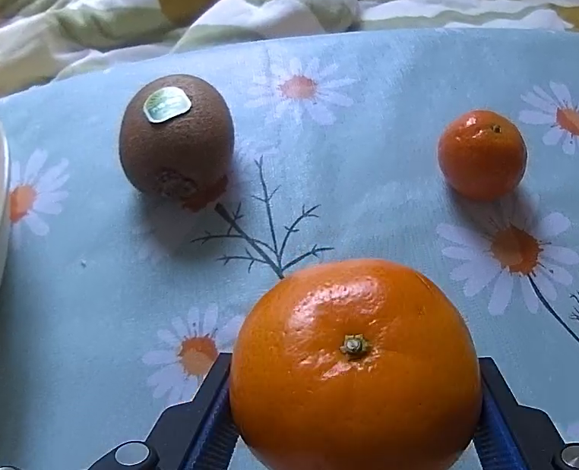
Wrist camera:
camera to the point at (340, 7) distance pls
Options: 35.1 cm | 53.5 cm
53.5 cm
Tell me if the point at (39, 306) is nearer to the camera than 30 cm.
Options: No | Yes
Yes
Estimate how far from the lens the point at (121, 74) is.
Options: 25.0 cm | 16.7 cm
25.0 cm
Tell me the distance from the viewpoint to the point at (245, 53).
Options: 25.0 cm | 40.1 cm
25.0 cm
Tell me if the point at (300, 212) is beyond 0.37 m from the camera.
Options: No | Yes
No
